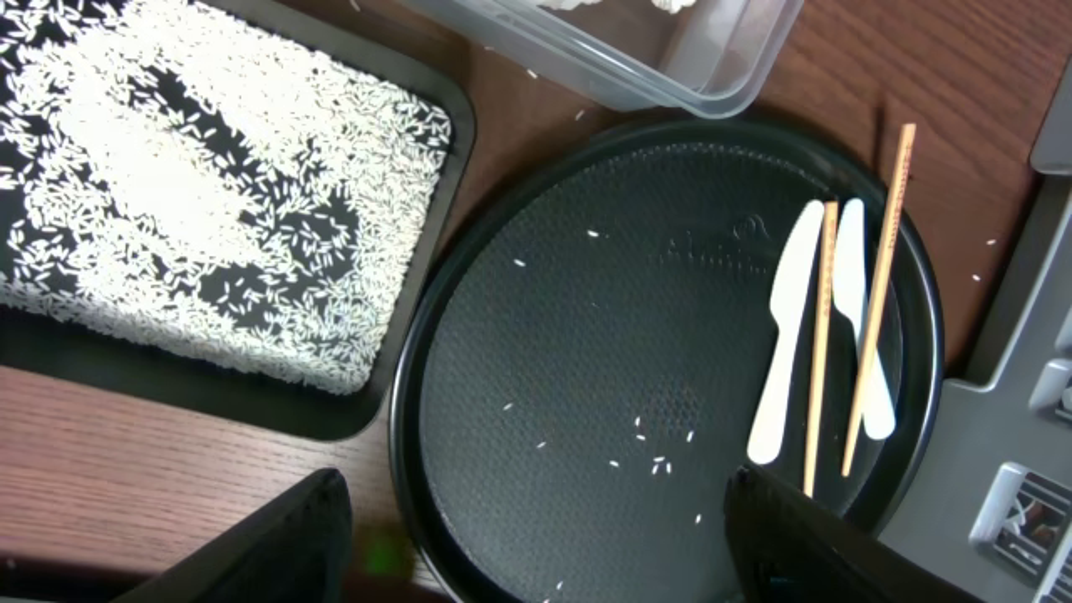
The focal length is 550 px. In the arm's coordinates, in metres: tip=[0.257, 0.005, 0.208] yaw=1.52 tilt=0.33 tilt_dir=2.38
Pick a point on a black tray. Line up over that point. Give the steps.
Black tray: pixel (54, 349)
Spot straight below the gripper: (454, 286)
Gap right in the image: about -0.189 m
Gap up in the image: about -0.025 m
Image right, in the arm's axes = (cos(yaw), sin(yaw)) = (cos(1.52), sin(1.52)) = (0.051, 0.999)
Image up, in the arm's axes = (-sin(yaw), cos(yaw)) = (-0.999, 0.051)
Move = gap right * image right + gap up * image up = -0.189 * (0.051, 0.999) + (-0.025) * (-0.999, 0.051) = (0.015, -0.190) m
Goal = tip + move = (0.257, 0.005) + (0.015, -0.190) = (0.272, -0.185) m
Length of the move = sqrt(0.015^2 + (-0.190)^2) = 0.191 m
Lined up before moving (within 0.02 m)? 0.191 >= 0.02, so no
